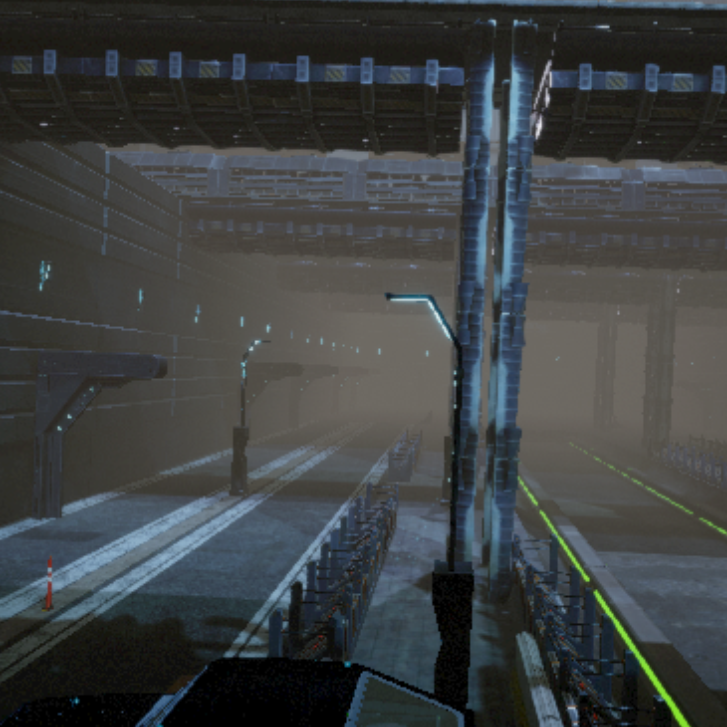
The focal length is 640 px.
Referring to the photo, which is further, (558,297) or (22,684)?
(558,297)

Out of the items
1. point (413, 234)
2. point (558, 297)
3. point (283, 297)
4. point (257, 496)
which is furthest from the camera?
point (283, 297)

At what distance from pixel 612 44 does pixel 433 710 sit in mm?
12455

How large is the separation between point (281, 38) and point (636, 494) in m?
27.4

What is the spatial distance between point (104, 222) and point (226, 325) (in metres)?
13.0

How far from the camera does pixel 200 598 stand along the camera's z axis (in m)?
13.2

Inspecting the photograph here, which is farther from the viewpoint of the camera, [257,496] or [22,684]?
[257,496]

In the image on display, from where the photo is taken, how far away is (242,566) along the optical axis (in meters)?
15.3

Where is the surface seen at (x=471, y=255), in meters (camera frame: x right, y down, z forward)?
(2.26, -2.22, 13.09)

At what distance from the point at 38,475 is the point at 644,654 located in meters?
16.9

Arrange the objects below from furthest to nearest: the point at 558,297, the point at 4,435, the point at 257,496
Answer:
1. the point at 558,297
2. the point at 257,496
3. the point at 4,435

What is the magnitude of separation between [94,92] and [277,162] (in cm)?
1492

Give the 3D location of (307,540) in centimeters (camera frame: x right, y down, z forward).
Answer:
(-147, 489, 1766)

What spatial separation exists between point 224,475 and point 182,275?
903 cm

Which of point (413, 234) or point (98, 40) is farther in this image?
point (413, 234)

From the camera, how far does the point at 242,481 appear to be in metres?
23.3

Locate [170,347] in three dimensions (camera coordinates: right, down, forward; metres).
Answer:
(-8.18, -0.66, 28.45)

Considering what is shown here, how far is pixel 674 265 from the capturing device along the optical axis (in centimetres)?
2818

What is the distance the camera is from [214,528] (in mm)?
18791

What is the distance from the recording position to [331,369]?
4895cm

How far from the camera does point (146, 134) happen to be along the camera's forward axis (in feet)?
51.3

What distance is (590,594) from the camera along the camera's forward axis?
33.3ft

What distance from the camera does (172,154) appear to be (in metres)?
29.8
